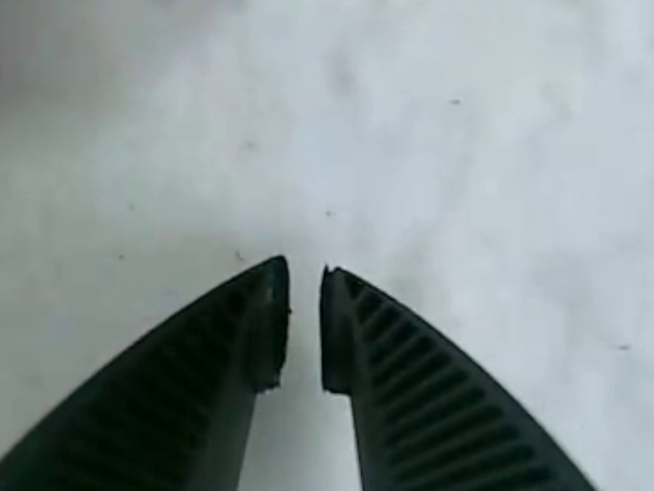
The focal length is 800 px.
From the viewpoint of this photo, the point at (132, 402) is 10.4 cm away.
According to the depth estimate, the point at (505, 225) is 15.1 cm from the camera.
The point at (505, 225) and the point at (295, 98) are 4.7 cm apart.
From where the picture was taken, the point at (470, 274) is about 15.1 cm away.
